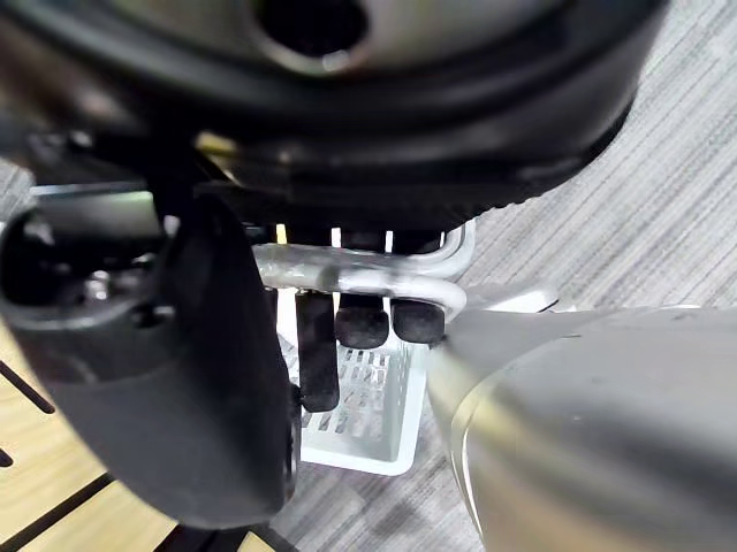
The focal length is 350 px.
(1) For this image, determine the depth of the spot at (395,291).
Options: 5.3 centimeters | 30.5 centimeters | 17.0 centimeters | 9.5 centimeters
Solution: 9.5 centimeters
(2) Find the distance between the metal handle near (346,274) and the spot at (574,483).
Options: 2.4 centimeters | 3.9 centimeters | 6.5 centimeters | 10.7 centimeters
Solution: 6.5 centimeters
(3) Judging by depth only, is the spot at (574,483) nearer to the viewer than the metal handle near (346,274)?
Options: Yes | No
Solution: Yes
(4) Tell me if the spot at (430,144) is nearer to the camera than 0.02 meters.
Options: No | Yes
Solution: No
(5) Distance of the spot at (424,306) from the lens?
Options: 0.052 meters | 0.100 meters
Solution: 0.100 meters
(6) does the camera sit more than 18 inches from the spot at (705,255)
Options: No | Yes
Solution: Yes
